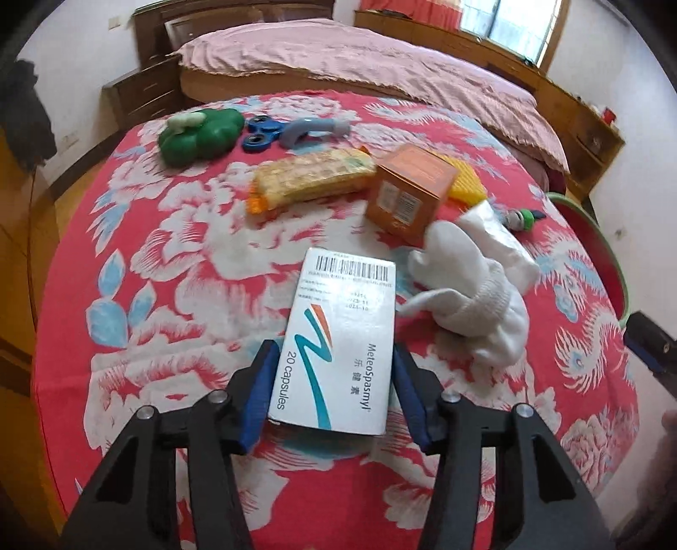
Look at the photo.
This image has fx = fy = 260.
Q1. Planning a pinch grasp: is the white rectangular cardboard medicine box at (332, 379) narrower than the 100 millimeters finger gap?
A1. Yes

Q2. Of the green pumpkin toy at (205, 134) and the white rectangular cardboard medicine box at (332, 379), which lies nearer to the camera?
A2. The white rectangular cardboard medicine box

